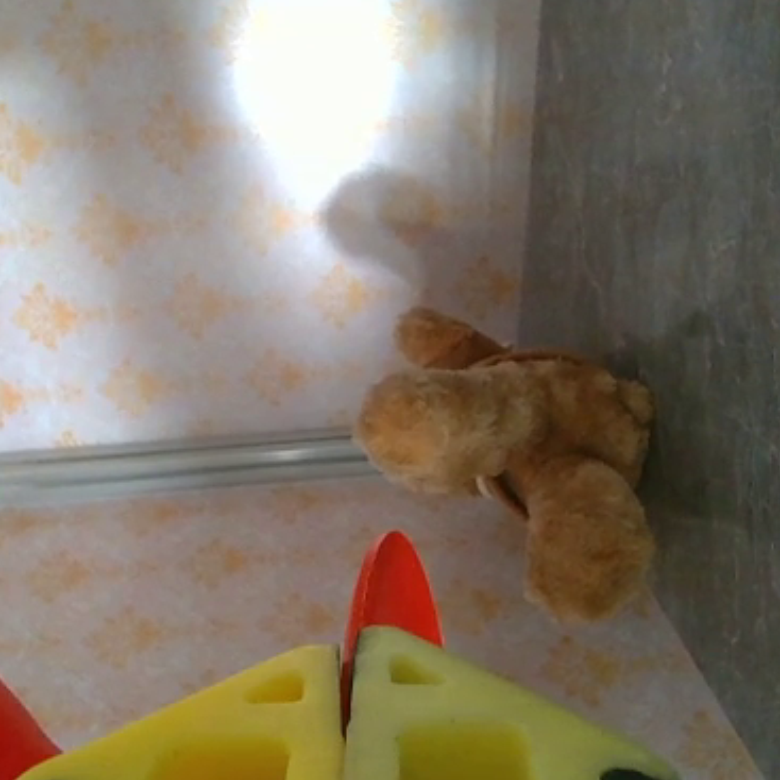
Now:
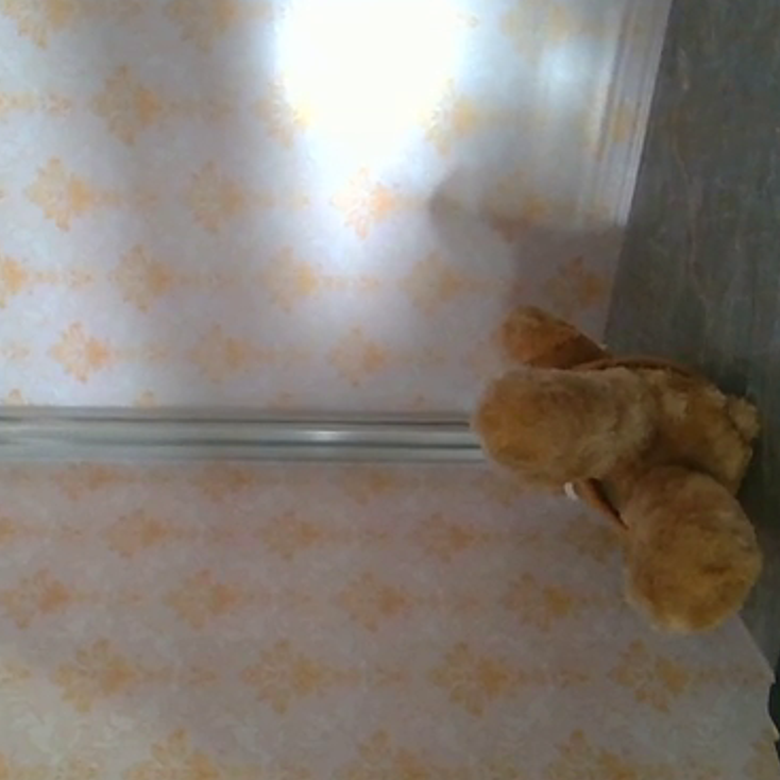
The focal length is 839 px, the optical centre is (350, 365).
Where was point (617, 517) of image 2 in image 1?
[524, 512]
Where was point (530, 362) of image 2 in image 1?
[427, 365]
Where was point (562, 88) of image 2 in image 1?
[446, 90]
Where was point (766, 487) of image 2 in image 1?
[663, 468]
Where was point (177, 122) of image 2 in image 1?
[62, 156]
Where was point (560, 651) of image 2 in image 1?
[489, 654]
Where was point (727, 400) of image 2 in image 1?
[618, 384]
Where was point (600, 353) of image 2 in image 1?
[497, 350]
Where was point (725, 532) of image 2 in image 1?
[612, 517]
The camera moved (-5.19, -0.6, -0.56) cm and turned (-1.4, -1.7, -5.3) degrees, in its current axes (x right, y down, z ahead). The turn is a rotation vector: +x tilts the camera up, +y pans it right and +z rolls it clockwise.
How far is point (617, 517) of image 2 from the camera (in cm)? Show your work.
In image 1: (524, 512)
Lens distortion: small
With the camera's turn undone = (524, 512) rotated by (1.4, 1.7, 5.3) degrees = (536, 508)
Shift in x = 536 - 617 = -81 px
Pixels from centre = 536 - 350 = 186 px
Depth = (focal length * move right - pixels from centre * move ahead) / shift = (839 * (-5.19) - 186 * (-0.56)) / (-81) = (-4354.41 - (-104.16)) / (-81) = -4250.25 / (-81) = 52.5 cm
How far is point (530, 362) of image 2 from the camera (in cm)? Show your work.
In image 1: (427, 365)
Lens distortion: small
With the camera's turn undone = (427, 365) rotated by (1.4, 1.7, 5.3) degrees = (453, 353)
Shift in x = 453 - 530 = -77 px
Pixels from centre = 453 - 350 = 103 px
Depth = (focal length * move right - pixels from centre * move ahead) / shift = (839 * (-5.19) - 103 * (-0.56)) / (-77) = (-4354.41 - (-57.68)) / (-77) = -4296.73 / (-77) = 55.8 cm
